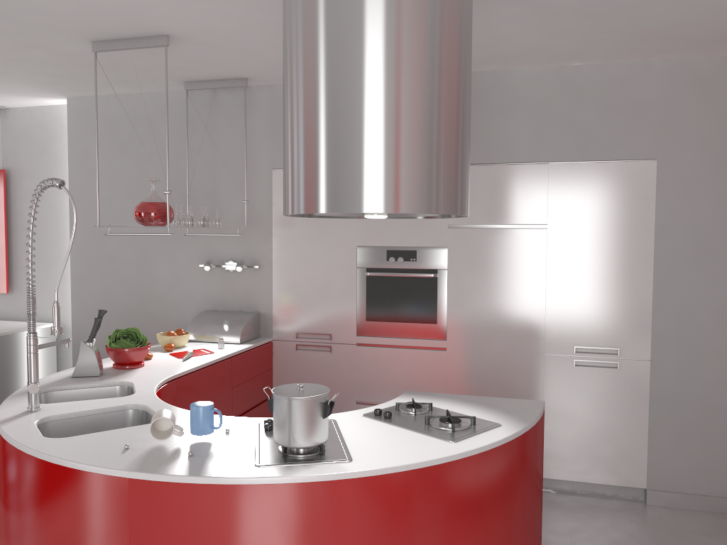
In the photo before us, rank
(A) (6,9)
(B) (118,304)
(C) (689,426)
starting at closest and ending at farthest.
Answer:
1. (A) (6,9)
2. (C) (689,426)
3. (B) (118,304)

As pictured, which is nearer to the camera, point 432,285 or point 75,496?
point 75,496

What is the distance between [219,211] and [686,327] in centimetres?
306

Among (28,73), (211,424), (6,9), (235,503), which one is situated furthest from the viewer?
(28,73)

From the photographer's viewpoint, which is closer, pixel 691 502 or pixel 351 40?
pixel 351 40

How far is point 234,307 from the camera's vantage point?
4.40 metres

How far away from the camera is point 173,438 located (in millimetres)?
2172

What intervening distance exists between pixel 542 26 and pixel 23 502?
296 cm

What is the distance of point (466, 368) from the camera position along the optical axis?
399cm

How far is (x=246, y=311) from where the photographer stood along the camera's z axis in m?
4.35

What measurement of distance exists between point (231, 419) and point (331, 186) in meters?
1.04

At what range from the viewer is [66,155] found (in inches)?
195

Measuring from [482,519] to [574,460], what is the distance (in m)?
1.95

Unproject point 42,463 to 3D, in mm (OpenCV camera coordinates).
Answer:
(-1029, 612, 2020)

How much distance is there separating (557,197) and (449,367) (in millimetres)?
1247

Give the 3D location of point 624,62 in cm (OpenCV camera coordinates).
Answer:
(151, -122, 365)

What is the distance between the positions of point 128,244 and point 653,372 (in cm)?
363

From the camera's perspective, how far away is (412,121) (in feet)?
6.19

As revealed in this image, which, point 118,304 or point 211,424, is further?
point 118,304

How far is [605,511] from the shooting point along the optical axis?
3643mm

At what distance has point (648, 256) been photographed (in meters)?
3.67

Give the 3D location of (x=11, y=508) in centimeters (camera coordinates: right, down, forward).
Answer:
(-123, 82, 219)

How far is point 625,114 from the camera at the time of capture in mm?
3660
